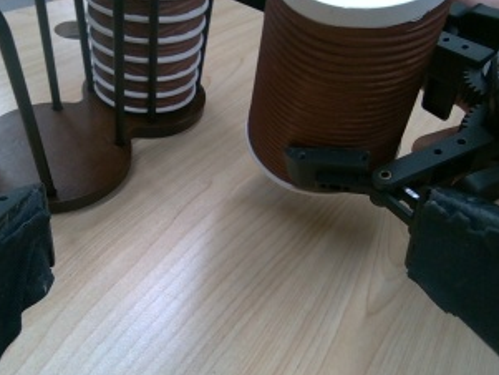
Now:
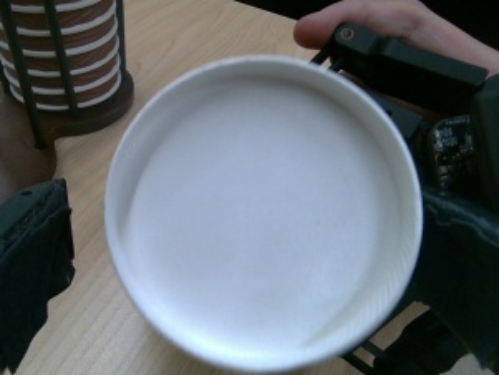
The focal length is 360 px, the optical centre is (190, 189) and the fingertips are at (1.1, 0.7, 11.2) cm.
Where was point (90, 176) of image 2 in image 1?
[162, 177]
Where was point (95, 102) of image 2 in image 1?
[171, 108]
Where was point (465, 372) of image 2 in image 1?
out of view
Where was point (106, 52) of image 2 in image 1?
[189, 64]
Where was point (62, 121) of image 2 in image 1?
[139, 123]
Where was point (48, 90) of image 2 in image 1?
[134, 93]
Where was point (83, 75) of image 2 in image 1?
[167, 83]
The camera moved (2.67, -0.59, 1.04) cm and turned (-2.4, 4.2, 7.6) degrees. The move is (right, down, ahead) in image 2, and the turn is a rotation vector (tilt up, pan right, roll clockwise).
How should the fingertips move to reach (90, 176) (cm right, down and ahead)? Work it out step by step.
Same point in image 1: (162, 177)
Lens distortion: small
With the camera's turn undone = (162, 177) rotated by (2.4, -4.2, -7.6) degrees = (133, 167)
Disparity in x = 133 - 90 = 43 px
Pixels from centre = 133 - 190 = -57 px
Depth = (focal length · move right - pixels from centre · move ahead) / disparity = (360 · 2.67 - (-57) · 1.04) / 43 = (961.2 - (-59.28)) / 43 = 1020.48 / 43 = 23.7 cm
Right of the camera = (x - centre x) · depth / focal length = (90 - 190) · 23.7 / 360 = -6.6 cm
Down from the camera = (y - centre y) · depth / focal length = (176 - 189) · 23.7 / 360 = -0.9 cm
From the fingertips = (right, down, depth) - fingertips = (-6.6, -0.9, 23.7) - (1.1, 0.7, 11.2) = (-7.7, -1.6, 12.5) cm
Between the fingers? no
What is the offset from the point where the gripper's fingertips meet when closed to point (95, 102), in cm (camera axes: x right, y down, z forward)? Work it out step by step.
Same point in image 1: (171, 108)
Lens distortion: small
With the camera's turn undone = (171, 108) rotated by (2.4, -4.2, -7.6) degrees = (132, 96)
Disparity in x = 132 - 95 = 37 px
Pixels from centre = 132 - 190 = -58 px
Depth = (focal length · move right - pixels from centre · move ahead) / disparity = (360 · 2.67 - (-58) · 1.04) / 37 = (961.2 - (-60.32)) / 37 = 1021.52 / 37 = 27.6 cm
Right of the camera = (x - centre x) · depth / focal length = (95 - 190) · 27.6 / 360 = -7.3 cm
Down from the camera = (y - centre y) · depth / focal length = (102 - 189) · 27.6 / 360 = -6.7 cm
From the fingertips = (right, down, depth) - fingertips = (-7.3, -6.7, 27.6) - (1.1, 0.7, 11.2) = (-8.4, -7.4, 16.4) cm
Between the fingers? no
